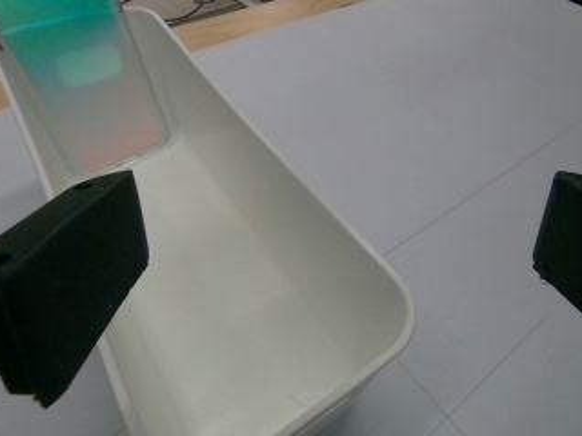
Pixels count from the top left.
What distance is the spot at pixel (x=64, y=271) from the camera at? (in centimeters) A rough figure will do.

I'd estimate 7 centimeters.

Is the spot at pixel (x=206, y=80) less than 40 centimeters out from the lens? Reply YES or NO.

YES

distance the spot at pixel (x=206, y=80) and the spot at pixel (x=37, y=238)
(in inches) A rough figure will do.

I get 7 inches.

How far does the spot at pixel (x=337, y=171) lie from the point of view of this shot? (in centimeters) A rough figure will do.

Estimated at 31 centimeters.

